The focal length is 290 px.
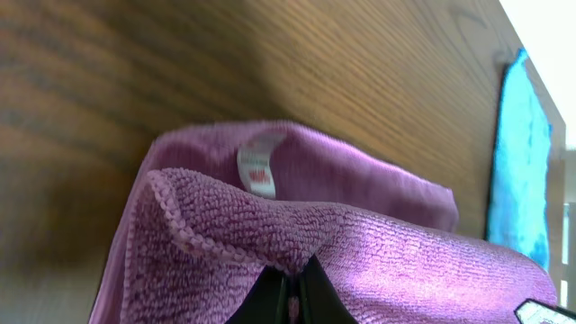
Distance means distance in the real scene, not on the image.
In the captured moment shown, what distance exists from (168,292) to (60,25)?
0.10 m

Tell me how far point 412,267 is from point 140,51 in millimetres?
172

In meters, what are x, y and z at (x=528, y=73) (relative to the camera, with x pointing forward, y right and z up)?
(0.515, 0.425, 0.159)

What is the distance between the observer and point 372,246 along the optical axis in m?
0.14

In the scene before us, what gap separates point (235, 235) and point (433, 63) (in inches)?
10.92

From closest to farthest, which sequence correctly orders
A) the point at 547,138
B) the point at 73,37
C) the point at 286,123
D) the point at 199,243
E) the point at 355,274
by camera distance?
the point at 199,243, the point at 73,37, the point at 355,274, the point at 286,123, the point at 547,138

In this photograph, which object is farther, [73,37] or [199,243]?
[73,37]

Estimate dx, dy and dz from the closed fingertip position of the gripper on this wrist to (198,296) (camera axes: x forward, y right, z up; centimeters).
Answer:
(1.3, -3.3, -1.6)

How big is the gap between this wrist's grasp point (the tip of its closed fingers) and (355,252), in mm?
53

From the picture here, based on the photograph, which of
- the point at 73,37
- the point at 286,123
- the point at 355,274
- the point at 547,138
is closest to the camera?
the point at 73,37

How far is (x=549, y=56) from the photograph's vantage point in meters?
0.54

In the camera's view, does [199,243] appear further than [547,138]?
No

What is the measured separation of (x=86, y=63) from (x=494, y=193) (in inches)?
17.63

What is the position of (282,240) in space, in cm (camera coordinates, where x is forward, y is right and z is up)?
(9.1, -0.2, -2.4)

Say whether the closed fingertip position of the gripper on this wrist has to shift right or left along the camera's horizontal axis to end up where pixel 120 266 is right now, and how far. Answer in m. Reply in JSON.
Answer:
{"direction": "left", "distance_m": 0.063}

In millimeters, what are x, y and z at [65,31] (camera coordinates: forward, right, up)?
(104, -81, 47)

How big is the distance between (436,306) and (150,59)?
0.22 meters

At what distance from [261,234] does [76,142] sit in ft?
0.25

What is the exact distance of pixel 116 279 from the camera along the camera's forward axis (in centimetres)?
10.8

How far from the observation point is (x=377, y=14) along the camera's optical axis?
0.23m

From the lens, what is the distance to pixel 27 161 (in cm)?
9.8

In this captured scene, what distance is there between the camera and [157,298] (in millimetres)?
101

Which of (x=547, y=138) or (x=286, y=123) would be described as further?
(x=547, y=138)

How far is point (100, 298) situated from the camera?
10.9cm

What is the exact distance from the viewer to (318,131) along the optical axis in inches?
7.25

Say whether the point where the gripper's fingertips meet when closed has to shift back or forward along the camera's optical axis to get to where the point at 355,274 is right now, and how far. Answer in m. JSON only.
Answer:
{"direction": "forward", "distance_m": 0.049}

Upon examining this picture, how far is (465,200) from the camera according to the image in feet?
1.10
